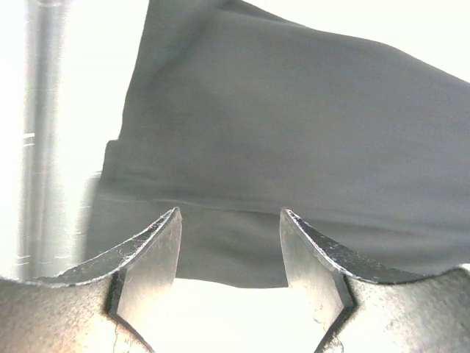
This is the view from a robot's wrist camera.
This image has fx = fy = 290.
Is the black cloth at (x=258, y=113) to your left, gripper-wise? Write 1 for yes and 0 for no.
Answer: 0
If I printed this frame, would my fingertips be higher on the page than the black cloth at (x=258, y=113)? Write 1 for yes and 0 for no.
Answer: 0
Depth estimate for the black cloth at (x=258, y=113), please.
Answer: 8.0 inches
